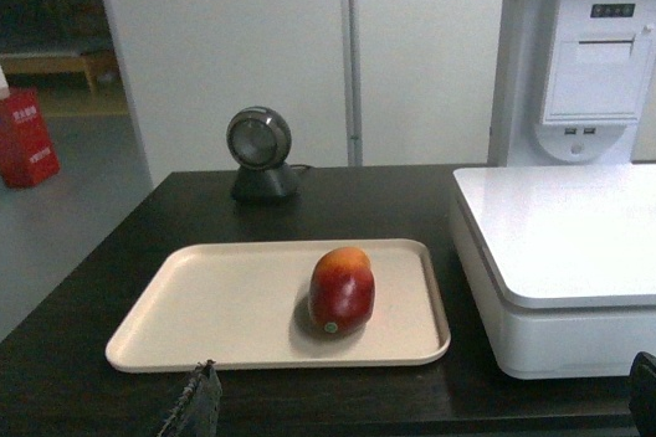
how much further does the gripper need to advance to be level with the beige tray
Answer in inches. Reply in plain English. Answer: That'd be 13.8 in.
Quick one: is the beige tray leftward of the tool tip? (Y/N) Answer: Y
